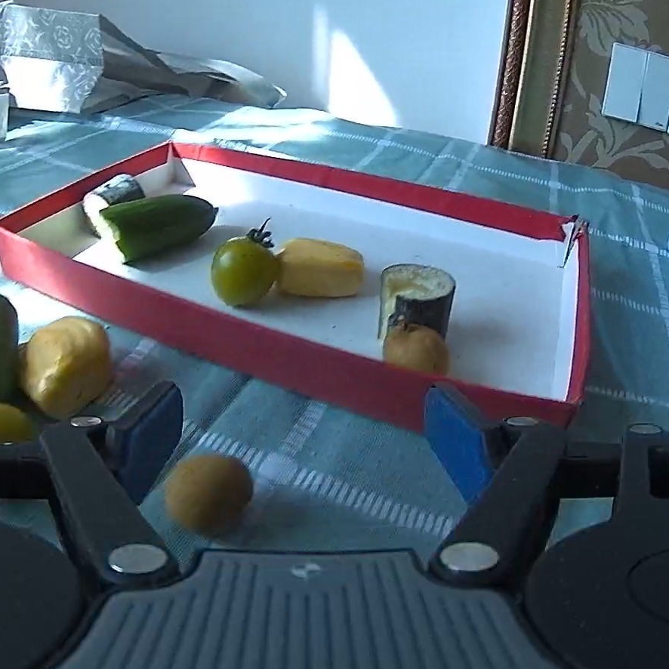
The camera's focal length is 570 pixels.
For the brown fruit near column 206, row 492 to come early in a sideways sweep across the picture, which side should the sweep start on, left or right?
left
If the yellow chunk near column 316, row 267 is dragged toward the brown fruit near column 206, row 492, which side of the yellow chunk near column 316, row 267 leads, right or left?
left
